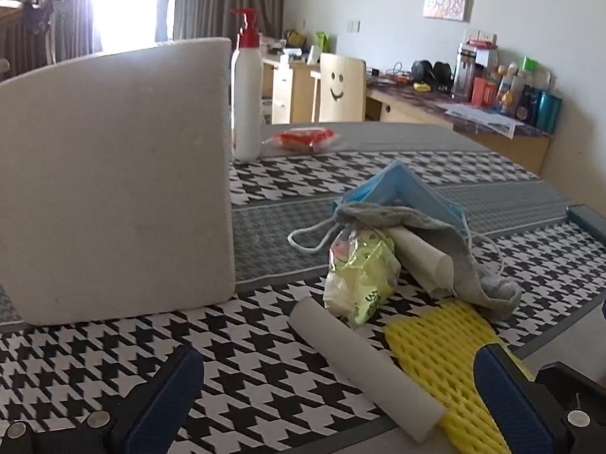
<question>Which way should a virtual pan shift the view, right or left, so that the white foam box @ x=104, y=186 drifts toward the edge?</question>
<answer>Right</answer>
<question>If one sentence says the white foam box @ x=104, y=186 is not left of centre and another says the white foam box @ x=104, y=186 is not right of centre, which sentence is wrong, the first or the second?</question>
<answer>The first</answer>
